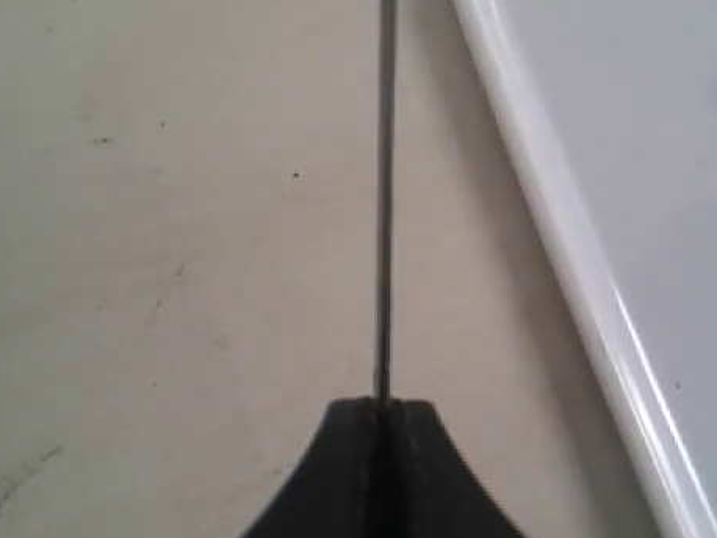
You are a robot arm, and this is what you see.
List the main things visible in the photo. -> A thin dark rod, a black gripper, a white-rimmed object, a pale scuffed surface
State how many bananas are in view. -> None
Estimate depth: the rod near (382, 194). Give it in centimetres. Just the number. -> 26.7
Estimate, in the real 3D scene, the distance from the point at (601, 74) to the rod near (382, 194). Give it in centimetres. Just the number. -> 8.9
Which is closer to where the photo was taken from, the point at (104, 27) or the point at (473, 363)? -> point at (473, 363)
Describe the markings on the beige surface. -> It has scattered small dark specks and a few faint scuffs.
